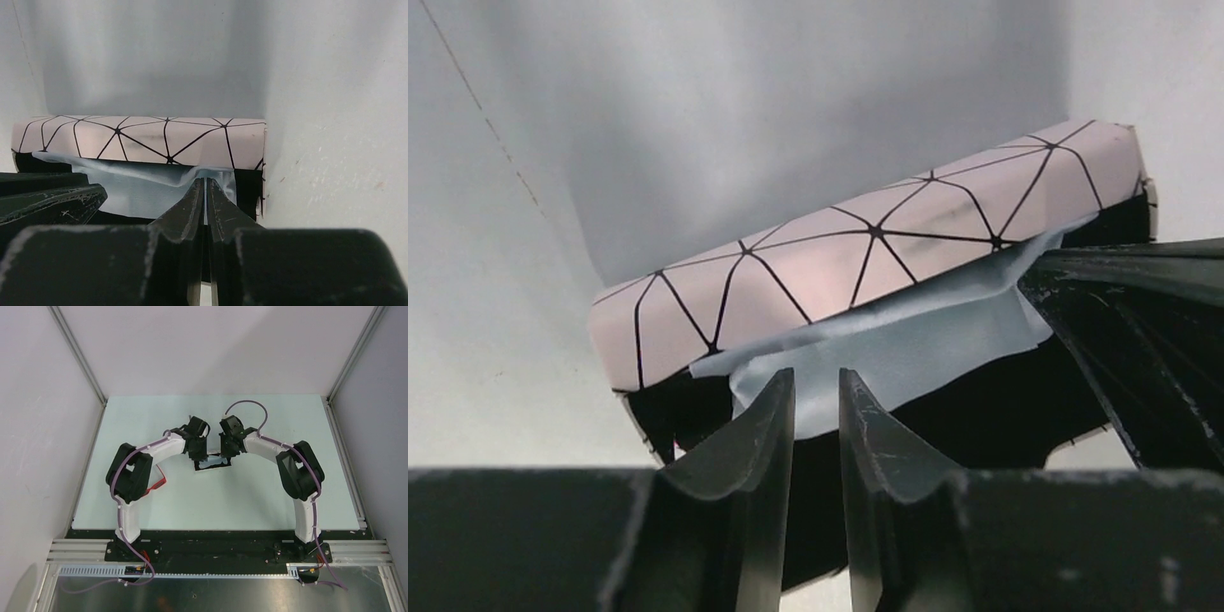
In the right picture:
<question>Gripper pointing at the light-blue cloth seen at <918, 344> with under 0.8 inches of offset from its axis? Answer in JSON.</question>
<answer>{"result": false}</answer>
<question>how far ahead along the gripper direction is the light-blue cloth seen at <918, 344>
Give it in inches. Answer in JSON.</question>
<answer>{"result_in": 0.7}</answer>
